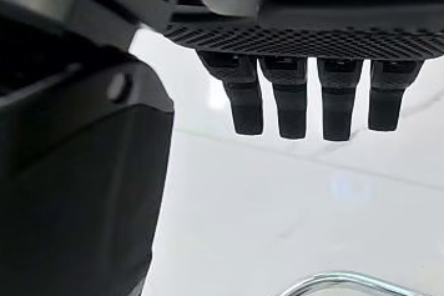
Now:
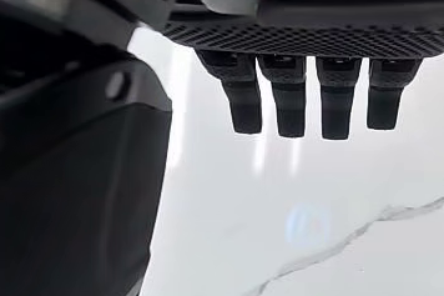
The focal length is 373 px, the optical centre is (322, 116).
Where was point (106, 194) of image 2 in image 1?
on the gripper
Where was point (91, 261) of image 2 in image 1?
on the gripper
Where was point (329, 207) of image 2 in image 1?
hidden
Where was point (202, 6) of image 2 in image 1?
on the gripper
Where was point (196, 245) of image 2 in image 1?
hidden
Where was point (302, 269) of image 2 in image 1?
hidden
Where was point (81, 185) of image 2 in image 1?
on the gripper
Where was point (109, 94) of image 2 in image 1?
on the gripper
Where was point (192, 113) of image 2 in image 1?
out of view
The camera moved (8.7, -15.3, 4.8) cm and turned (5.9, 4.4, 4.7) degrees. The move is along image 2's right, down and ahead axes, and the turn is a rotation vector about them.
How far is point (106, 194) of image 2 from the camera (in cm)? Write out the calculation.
In image 1: it moves with the camera, so can't triangulate
Estimated depth ≈ 6.4 cm
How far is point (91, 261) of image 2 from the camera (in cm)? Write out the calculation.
In image 1: it moves with the camera, so can't triangulate
Estimated depth ≈ 6.5 cm
